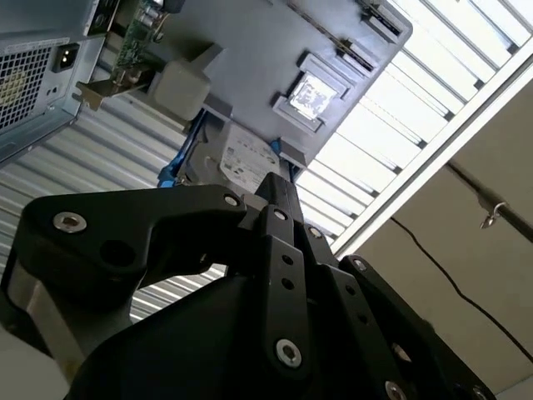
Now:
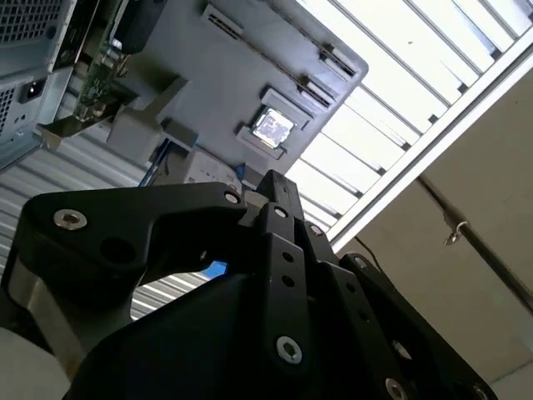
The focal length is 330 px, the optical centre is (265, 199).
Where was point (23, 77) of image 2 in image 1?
[60, 36]
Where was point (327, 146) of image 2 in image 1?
[365, 118]
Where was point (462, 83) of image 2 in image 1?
[512, 43]
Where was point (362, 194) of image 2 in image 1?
[401, 170]
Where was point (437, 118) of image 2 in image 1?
[484, 84]
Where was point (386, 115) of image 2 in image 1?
[429, 82]
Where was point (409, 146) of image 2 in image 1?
[452, 115]
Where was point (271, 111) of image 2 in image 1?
[309, 78]
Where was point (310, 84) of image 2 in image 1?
[353, 46]
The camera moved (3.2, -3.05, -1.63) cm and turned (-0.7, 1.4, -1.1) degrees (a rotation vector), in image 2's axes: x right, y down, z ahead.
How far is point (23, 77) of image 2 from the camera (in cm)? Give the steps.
In image 1: (60, 36)
Lens distortion: small
Without the rotation = (60, 36) rotated by (0.7, -1.4, 1.1) degrees = (51, 24)
Shift in y = 24 − 77 = -53 px
Pixels from centre = 24 − 199 = -175 px
Depth = (focal length × move down − pixels from centre × move ahead) / shift = (330 × (-3.05) − (-175) × (-1.63)) / (-53) = (-1006.5 − 285.25) / (-53) = -1291.75 / (-53) = 24.4 cm
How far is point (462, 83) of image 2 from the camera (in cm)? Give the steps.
In image 1: (512, 43)
Lens distortion: small
Without the rotation = (512, 43) rotated by (0.7, -1.4, 1.1) degrees = (504, 46)
Shift in x = 504 − 462 = 42 px
Pixels from centre = 504 − 265 = 239 px
Depth = (focal length × move right − pixels from centre × move ahead) / shift = (330 × 3.2 − 239 × (-1.63)) / 42 = (1056 − (-389.57)) / 42 = 1445.57 / 42 = 34.4 cm
